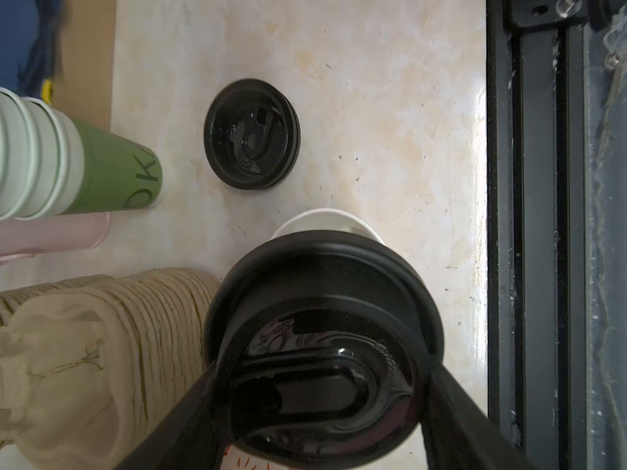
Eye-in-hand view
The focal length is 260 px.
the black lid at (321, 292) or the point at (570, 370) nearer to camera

I'd say the black lid at (321, 292).

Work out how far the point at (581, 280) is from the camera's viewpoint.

The depth is 0.199 m.

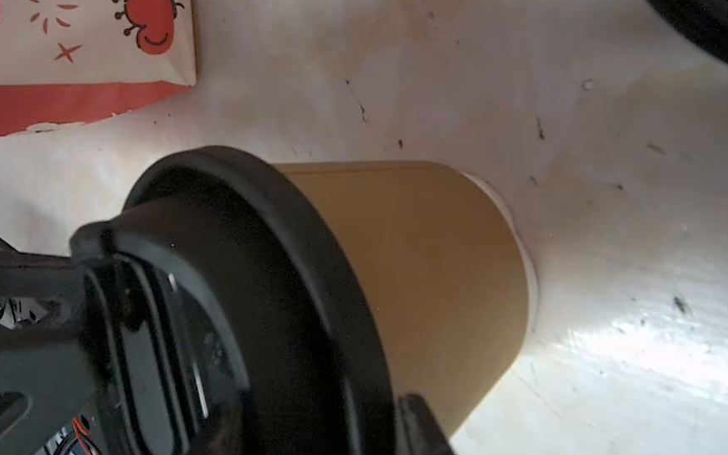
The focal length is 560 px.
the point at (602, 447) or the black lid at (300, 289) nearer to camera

I'd say the black lid at (300, 289).

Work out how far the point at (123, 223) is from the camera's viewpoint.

The depth is 0.110 m.

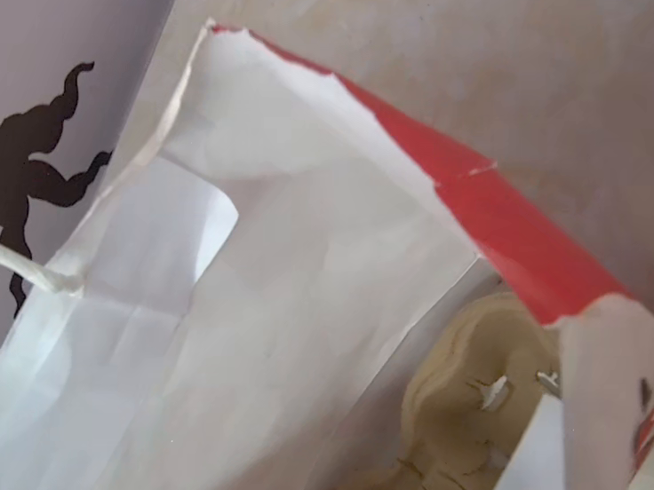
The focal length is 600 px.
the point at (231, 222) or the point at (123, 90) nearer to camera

I'd say the point at (231, 222).

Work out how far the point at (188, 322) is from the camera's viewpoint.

The depth is 0.204 m.

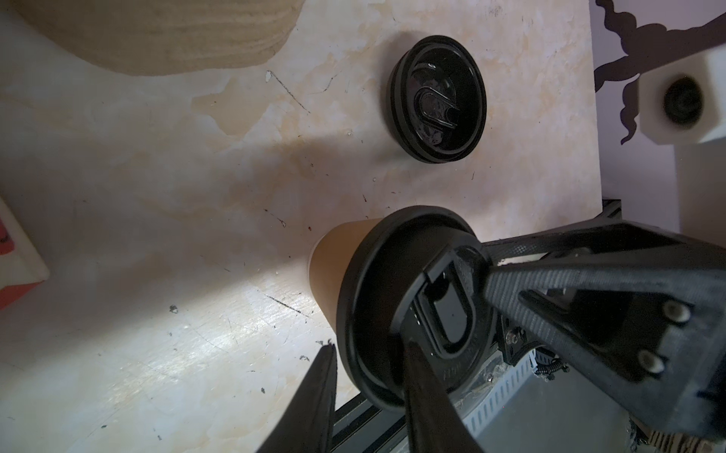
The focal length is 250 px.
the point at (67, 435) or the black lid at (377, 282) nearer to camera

I'd say the black lid at (377, 282).

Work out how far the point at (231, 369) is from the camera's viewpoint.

The depth is 0.163 m.

